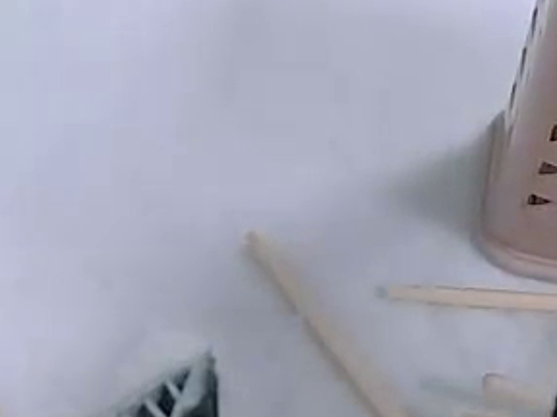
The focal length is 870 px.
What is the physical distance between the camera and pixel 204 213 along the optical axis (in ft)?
0.983

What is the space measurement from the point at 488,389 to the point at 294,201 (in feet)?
0.295

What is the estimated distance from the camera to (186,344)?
270mm

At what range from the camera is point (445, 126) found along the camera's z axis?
32.0 centimetres

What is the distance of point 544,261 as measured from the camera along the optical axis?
0.282 m

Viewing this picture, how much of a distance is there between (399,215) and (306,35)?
0.093 m

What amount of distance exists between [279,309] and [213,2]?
5.80 inches

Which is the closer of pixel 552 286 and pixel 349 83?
pixel 552 286

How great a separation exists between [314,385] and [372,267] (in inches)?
1.82

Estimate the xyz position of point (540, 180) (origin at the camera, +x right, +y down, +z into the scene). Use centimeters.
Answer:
(7.6, -0.8, 25.5)

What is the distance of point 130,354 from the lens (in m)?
0.269

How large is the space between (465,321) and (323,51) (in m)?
0.127

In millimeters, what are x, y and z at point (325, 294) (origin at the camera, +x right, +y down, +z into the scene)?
(15, 28, 280)

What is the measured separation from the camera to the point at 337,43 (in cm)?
34.6

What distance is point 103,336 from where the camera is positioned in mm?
273

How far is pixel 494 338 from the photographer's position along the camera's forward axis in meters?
0.270

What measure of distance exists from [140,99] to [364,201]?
0.096 meters

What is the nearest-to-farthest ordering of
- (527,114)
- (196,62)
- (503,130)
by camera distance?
(527,114) → (503,130) → (196,62)

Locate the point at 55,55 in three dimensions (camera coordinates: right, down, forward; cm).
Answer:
(-8.8, -6.1, 34.6)

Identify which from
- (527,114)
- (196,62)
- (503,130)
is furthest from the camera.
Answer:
(196,62)

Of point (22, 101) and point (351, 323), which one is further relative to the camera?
point (22, 101)

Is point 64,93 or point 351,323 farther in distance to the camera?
point 64,93

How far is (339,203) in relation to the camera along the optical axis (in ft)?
0.987
